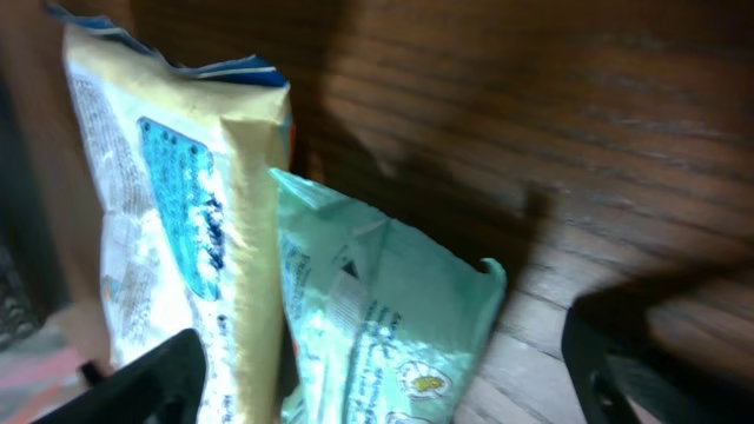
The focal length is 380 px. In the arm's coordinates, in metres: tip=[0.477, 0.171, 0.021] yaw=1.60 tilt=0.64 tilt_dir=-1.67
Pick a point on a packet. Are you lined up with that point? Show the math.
Packet: pixel (391, 305)
Going straight down, the gripper lands at: (372, 350)
Error right in the picture ≈ 0.002 m
Error up in the picture ≈ 0.012 m
Picture right, in the arm's axes = (cos(yaw), sin(yaw)) = (cos(1.60), sin(1.60)) = (-0.029, 1.000)
Picture up, in the arm's axes = (-sin(yaw), cos(yaw)) = (-1.000, -0.029)
Move = error right × picture right + error up × picture up = 0.002 × (-0.029, 1.000) + 0.012 × (-1.000, -0.029) = (-0.012, 0.002) m
Target = tip + move = (0.477, 0.171) + (-0.012, 0.002) = (0.465, 0.173) m
Distance to move = √((-0.012)² + 0.002²) = 0.012 m
Lined up (within 0.02 m)? 0.012 < 0.02, so yes
